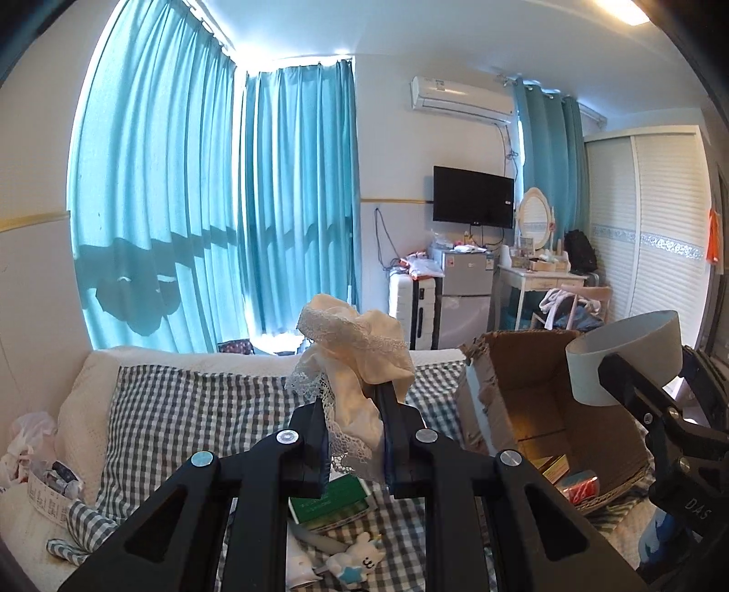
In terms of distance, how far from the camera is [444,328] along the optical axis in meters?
1.888

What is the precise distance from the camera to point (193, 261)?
126.5cm

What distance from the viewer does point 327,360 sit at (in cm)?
10.5

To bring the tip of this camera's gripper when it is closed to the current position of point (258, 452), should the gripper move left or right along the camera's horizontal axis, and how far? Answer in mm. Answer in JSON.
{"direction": "left", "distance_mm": 26}

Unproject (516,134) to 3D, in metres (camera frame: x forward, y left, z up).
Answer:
(1.771, -1.421, 1.548)

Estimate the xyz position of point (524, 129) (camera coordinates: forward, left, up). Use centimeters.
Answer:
(170.0, -147.5, 157.8)

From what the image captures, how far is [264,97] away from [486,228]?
2.136 meters

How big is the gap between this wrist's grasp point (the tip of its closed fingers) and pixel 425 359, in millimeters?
517

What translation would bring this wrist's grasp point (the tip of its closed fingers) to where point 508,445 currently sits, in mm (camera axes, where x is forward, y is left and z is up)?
(108, -163, -105)

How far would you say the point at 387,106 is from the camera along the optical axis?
174.2cm

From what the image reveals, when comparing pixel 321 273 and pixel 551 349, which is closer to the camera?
pixel 551 349

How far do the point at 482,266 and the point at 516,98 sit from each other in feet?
5.435

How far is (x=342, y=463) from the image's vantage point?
8.6cm

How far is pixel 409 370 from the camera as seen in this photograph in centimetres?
11.4

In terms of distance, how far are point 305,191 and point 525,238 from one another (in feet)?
5.954

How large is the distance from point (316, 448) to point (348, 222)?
213.9 centimetres

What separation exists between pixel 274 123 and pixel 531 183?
2.185m

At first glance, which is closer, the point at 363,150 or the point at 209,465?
the point at 209,465

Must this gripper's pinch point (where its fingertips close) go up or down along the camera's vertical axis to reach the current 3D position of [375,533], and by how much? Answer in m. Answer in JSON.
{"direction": "down", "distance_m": 0.252}

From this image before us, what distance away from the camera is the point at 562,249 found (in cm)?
199.1

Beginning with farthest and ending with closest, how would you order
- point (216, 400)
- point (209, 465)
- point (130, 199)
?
point (130, 199)
point (216, 400)
point (209, 465)

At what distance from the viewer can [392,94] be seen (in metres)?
1.703

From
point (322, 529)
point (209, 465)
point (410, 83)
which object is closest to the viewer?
point (209, 465)

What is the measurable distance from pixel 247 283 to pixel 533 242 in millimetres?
2396

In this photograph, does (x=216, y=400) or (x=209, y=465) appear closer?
(x=209, y=465)

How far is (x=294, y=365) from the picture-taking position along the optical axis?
0.583 meters

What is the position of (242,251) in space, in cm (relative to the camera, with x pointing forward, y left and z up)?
(204.1, 86.0, 47.8)
